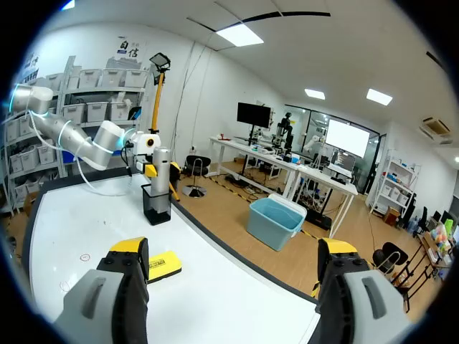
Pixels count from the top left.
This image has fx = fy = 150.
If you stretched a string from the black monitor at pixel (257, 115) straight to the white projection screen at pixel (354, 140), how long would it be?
1.558 meters

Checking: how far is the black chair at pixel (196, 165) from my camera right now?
1.883 meters

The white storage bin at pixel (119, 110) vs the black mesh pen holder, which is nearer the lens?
the black mesh pen holder

